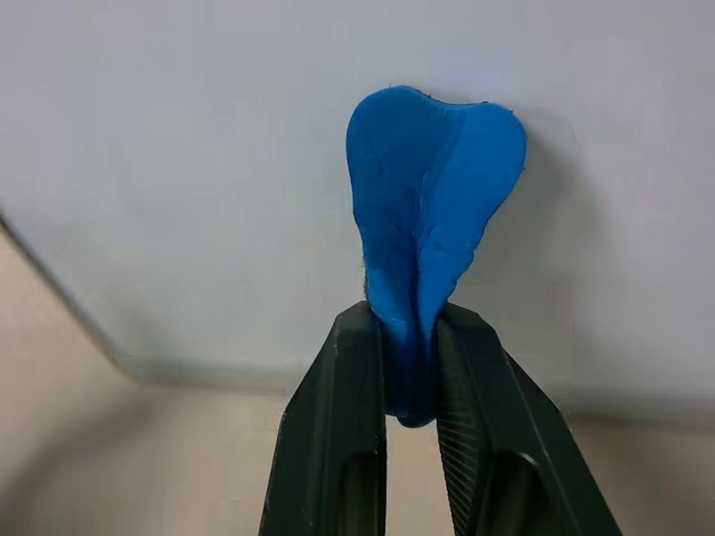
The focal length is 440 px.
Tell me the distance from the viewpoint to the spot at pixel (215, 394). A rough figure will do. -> Approx. 18 cm.
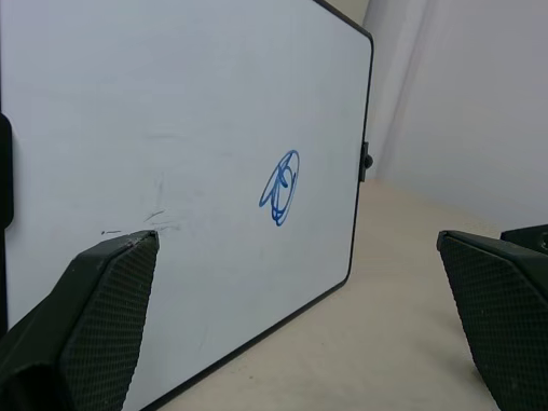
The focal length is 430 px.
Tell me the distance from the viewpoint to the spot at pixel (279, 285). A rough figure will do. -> Approx. 26 cm.
